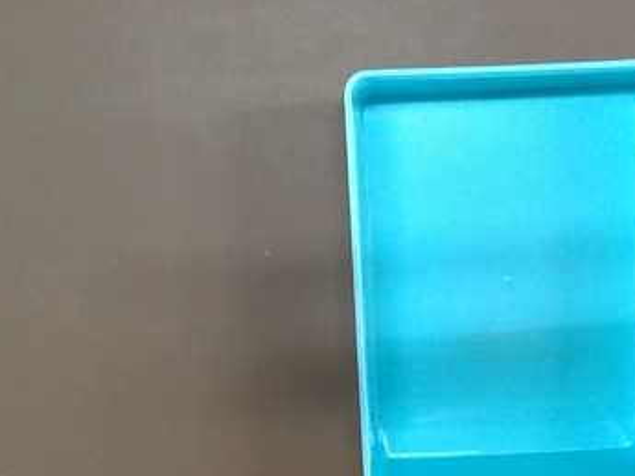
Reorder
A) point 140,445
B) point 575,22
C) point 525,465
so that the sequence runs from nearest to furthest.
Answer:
point 575,22 → point 525,465 → point 140,445

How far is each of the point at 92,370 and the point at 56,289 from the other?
72mm

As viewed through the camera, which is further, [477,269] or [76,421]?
[76,421]

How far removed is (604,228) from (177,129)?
339mm

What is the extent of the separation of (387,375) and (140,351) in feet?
0.661

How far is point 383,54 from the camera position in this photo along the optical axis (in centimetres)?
53.7

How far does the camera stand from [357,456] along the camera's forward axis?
1.928ft

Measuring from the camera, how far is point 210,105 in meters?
0.551

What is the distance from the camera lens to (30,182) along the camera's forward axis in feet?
1.867

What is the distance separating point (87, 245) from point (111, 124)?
0.317 feet

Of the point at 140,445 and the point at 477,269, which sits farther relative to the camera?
the point at 140,445

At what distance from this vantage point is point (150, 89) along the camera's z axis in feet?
1.811

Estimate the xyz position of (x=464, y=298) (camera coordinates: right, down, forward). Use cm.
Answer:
(11.8, 4.9, 56.2)

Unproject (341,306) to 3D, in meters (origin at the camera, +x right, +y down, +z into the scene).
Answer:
(0.020, 0.055, 0.569)

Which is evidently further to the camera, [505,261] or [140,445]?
[140,445]

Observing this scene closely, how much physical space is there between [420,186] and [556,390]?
0.204m

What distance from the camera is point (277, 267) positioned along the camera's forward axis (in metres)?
0.567

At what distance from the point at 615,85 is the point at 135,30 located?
0.357m

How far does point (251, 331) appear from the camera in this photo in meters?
0.576

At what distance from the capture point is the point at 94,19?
54.7 cm

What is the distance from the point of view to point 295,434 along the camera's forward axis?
58.8cm

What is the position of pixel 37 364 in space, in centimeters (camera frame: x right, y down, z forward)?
(-22.7, 10.5, 59.2)

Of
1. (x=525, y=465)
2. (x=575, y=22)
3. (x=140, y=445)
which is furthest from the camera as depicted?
(x=140, y=445)
